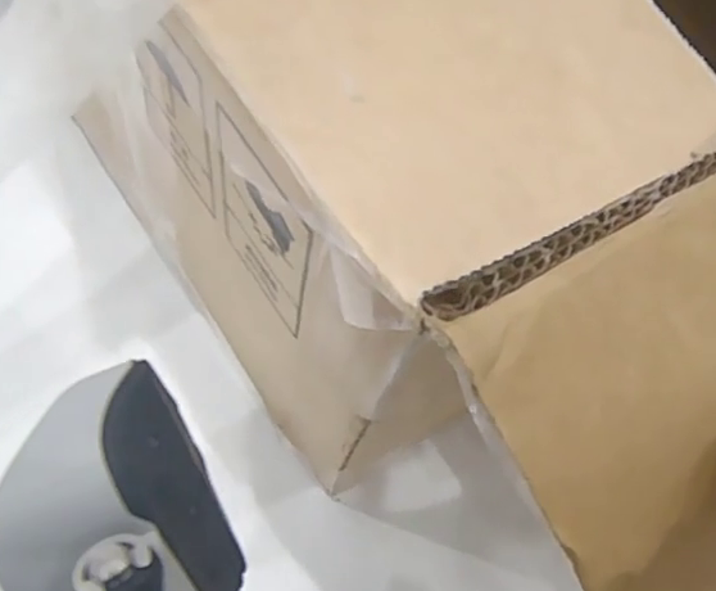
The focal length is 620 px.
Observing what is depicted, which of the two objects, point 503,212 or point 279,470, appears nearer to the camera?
point 503,212

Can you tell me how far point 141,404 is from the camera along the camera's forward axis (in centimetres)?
10.2

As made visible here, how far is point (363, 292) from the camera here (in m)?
0.110

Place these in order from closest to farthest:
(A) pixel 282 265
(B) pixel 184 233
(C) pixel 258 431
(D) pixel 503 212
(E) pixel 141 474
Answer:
(E) pixel 141 474 → (D) pixel 503 212 → (A) pixel 282 265 → (B) pixel 184 233 → (C) pixel 258 431

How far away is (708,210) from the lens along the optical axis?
120 mm

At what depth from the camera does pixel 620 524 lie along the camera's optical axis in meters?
0.100

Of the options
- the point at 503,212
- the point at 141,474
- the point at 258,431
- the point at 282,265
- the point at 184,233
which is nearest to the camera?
the point at 141,474

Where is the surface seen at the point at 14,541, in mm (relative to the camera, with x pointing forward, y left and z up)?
(84, 46, -33)

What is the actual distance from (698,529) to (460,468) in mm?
151

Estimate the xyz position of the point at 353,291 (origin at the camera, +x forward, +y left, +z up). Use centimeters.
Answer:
(11.3, 0.1, 0.1)

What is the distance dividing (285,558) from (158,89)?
0.163 meters

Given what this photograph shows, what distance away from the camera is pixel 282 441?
0.249m

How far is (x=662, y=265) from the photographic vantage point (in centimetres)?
11.3

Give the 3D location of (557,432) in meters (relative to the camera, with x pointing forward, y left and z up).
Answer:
(0.099, -0.034, -0.023)

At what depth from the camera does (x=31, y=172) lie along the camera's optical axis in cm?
29.2

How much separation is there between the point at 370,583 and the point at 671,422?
159mm

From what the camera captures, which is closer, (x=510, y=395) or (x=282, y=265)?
(x=510, y=395)

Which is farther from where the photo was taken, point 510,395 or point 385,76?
point 385,76

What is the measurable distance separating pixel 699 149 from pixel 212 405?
196 mm

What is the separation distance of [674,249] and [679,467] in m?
0.043

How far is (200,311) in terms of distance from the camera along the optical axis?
26.8 centimetres

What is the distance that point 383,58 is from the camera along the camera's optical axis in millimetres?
128
